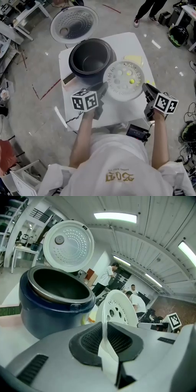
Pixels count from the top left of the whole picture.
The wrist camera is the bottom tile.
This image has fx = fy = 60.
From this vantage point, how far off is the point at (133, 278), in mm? Approx. 4071 millimeters
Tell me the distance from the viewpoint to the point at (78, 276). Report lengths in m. Approx. 3.109 meters
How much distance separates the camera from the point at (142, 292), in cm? Approx. 386.8 centimeters
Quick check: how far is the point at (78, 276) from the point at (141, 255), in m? Approx. 3.391 meters
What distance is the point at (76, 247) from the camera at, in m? Approx. 0.258 meters
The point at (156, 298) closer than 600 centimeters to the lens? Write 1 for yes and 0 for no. 1
